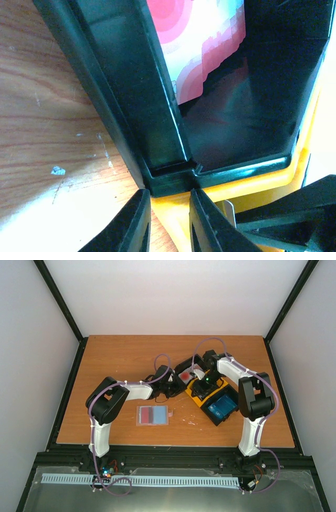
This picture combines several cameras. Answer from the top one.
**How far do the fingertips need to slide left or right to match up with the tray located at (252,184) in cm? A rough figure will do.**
right 4 cm

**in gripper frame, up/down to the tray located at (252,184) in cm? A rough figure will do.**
up 1 cm

